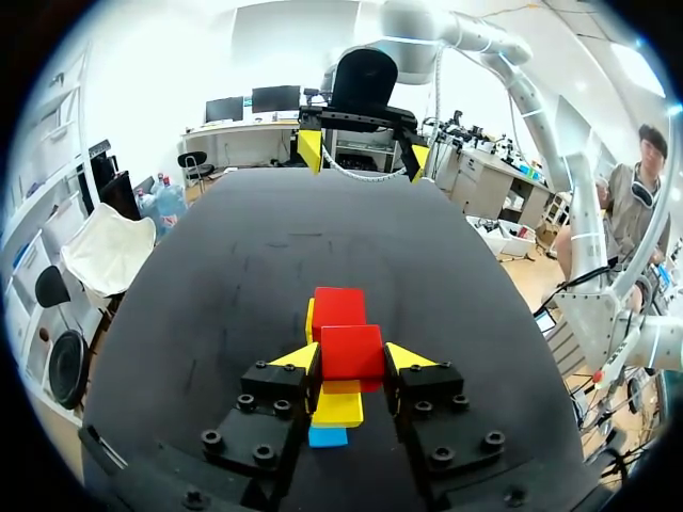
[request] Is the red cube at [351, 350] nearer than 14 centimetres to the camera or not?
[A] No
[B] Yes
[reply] B
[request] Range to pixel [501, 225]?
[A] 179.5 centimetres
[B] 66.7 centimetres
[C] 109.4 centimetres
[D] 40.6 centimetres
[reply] A
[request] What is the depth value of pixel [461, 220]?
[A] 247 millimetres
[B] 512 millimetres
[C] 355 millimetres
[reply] B
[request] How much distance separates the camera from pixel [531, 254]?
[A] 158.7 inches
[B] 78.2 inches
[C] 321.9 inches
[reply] B
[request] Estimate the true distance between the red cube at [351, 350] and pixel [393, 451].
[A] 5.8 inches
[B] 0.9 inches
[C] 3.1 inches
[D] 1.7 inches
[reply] A
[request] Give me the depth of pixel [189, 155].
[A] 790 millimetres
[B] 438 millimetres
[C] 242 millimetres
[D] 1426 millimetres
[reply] D
